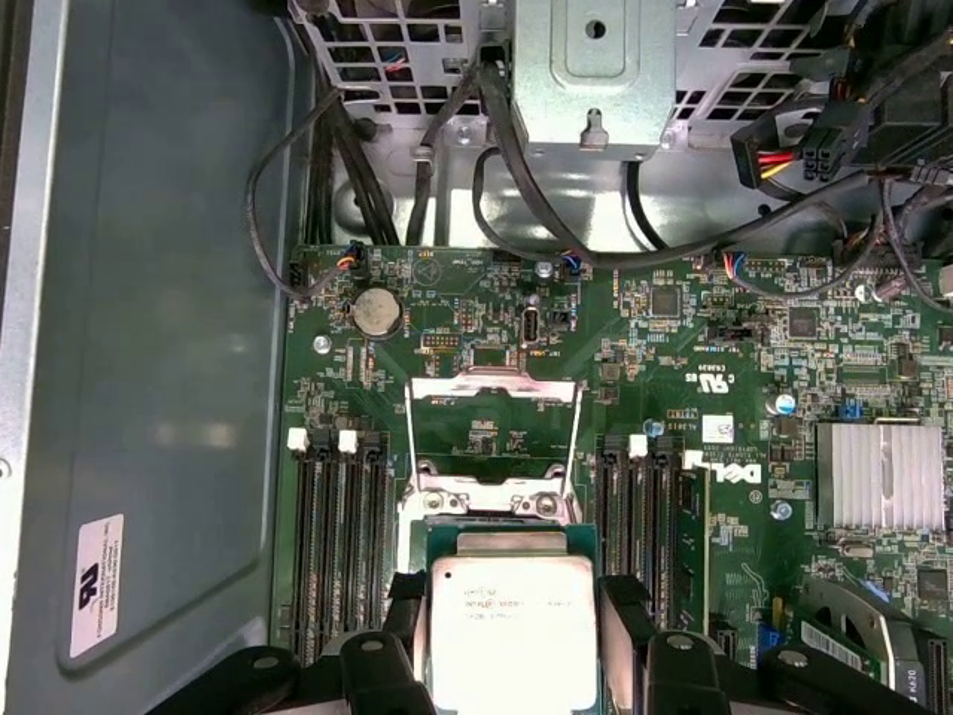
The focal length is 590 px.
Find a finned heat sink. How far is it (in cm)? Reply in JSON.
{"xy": [879, 477], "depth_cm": 23.2}
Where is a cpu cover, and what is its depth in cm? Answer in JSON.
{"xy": [492, 388], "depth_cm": 25.0}
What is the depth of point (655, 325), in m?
0.251
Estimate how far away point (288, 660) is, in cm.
10.3
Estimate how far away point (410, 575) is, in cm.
15.2
